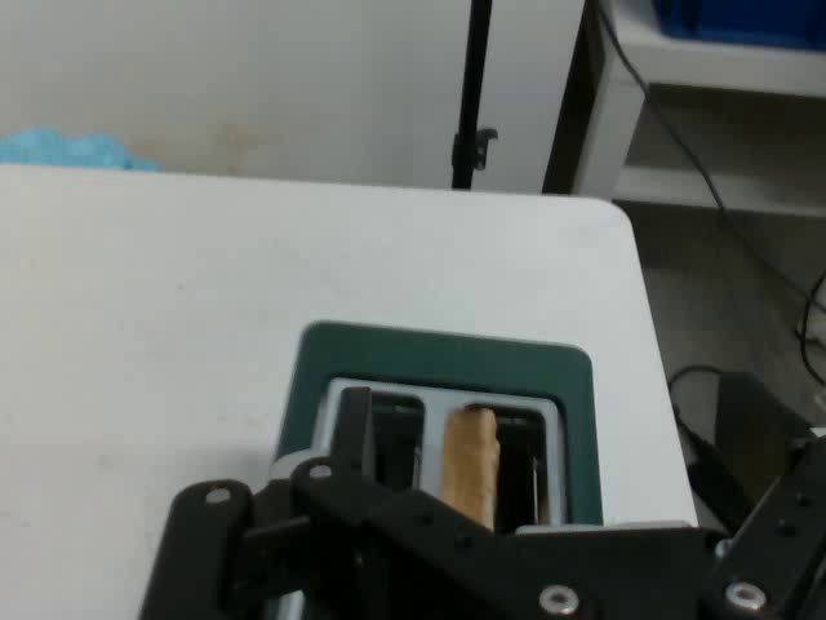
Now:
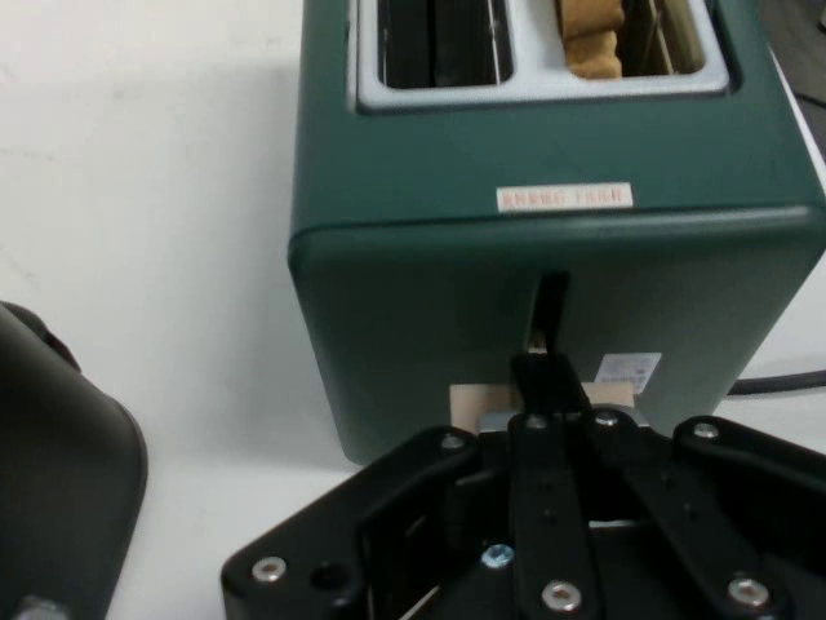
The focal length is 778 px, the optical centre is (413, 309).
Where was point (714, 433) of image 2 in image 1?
out of view
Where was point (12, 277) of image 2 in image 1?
out of view
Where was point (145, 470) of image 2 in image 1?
out of view
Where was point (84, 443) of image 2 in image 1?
out of view
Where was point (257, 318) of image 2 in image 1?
out of view
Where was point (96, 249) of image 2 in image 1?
out of view
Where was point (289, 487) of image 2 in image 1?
out of view
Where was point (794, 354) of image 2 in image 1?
out of view
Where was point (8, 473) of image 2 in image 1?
out of view
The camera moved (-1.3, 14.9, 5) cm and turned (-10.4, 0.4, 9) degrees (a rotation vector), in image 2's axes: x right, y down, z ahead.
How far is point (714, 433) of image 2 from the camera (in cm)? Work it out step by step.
Match in image 1: out of view, so can't triangulate
Estimated depth ≈ 14.6 cm
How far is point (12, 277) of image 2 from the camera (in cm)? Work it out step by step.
Match in image 1: out of view, so can't triangulate
Estimated depth ≈ 35.6 cm
